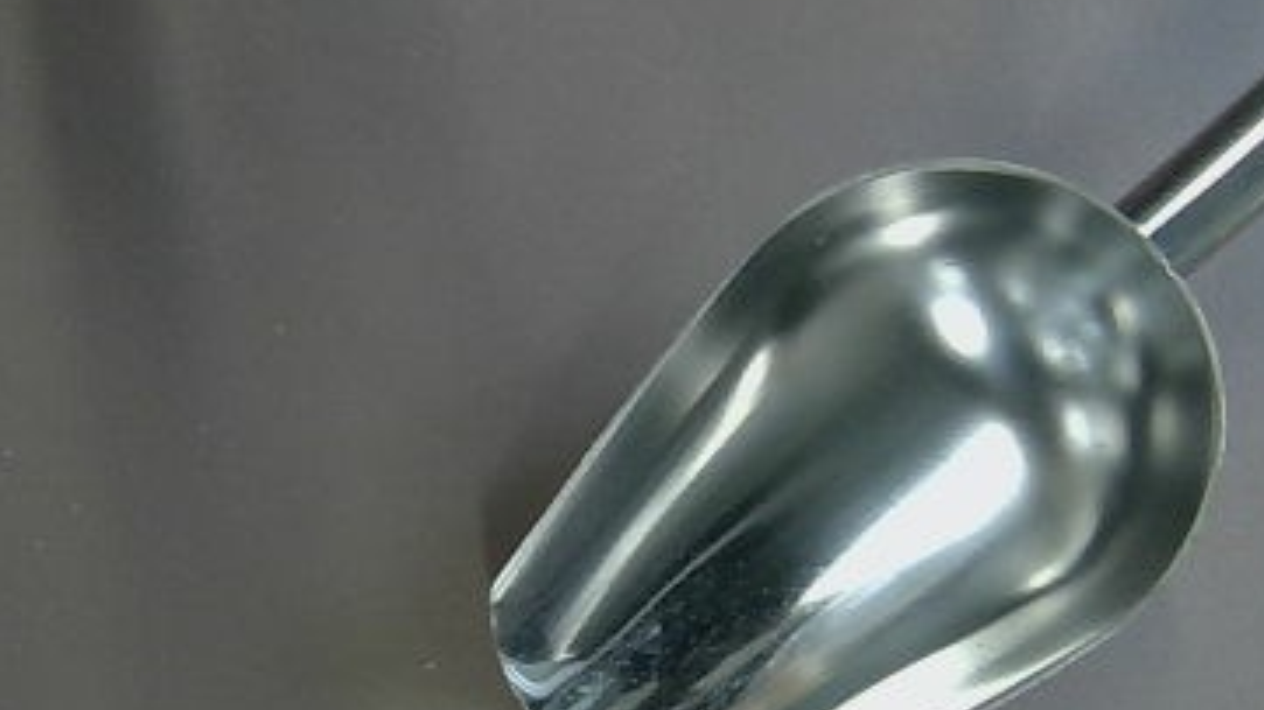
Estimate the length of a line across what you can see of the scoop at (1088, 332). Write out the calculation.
Actual span ≈ 7.6 cm
Edges: (911, 170), (1221, 453)
Apparent span = √((1221 - 911)² + (453 - 170)²) = 420 px
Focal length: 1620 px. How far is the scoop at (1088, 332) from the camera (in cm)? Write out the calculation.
Distance = focal length · actual span / apparent span = 1620 · 7.6 / 420 = 29.3 cm
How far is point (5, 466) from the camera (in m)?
0.34
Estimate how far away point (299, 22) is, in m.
0.34
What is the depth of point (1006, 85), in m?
0.33
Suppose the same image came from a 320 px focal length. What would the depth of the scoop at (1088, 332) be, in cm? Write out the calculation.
Distance = focal length · actual span / apparent span = 320 · 7.6 / 420 = 5.8 cm
